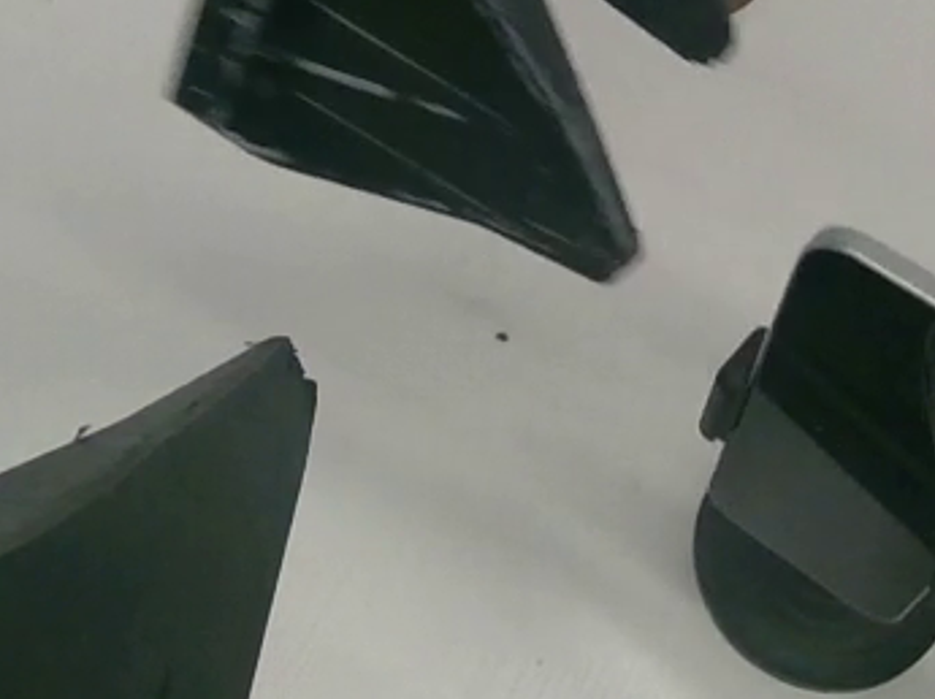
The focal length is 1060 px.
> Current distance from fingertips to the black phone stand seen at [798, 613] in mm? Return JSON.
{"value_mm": 320}
